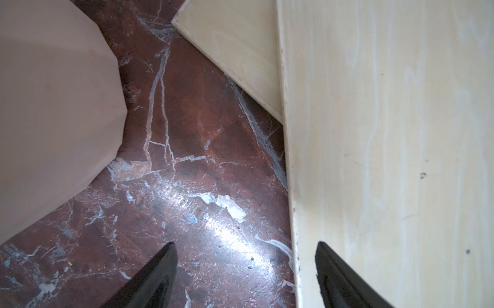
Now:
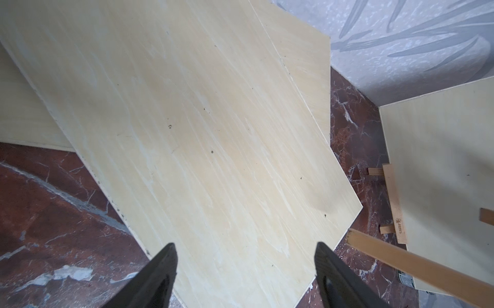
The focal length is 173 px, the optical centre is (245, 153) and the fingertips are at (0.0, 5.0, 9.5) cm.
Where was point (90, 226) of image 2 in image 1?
[260, 166]
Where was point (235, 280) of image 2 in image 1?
out of view
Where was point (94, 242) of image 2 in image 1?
[256, 187]
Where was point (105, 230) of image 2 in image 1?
[271, 179]
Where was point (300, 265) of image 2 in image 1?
out of view
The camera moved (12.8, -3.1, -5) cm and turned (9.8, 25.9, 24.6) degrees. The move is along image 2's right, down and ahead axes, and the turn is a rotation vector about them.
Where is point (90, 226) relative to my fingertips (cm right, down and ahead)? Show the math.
Same point in image 1: (260, 166)
Lens distortion: small
Corrected for the turn = (260, 166) rotated by (-9.8, -25.9, -24.6) degrees = (192, 207)
Parallax in x = 192 - 90 = 102 px
Pixels from centre = 192 - 245 = -53 px
Depth = (focal length * move right - pixels from centre * move ahead) / parallax = (173 * 12.8 - (-53) * (-5)) / 102 = (2214.4 - 265) / 102 = 1949.4 / 102 = 19.1 cm
Right of the camera ≈ -17.2 cm
Down from the camera ≈ 7.5 cm
From the fingertips = (right, down, depth) - fingertips = (-17.2, 7.5, 19.1) - (0.0, 5.0, 9.5) = (-17.2, 2.5, 9.6) cm
If I closed now, would that point be between the fingertips? no
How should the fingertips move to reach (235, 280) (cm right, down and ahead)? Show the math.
Same point in image 1: out of view, so can't triangulate
Depth by eye ≈ 20.7 cm
Right of the camera ≈ -1.2 cm
Down from the camera ≈ 14.3 cm
From the fingertips = (right, down, depth) - fingertips = (-1.2, 14.3, 20.7) - (0.0, 5.0, 9.5) = (-1.2, 9.3, 11.2) cm
If I closed now, would that point be between the fingertips? no
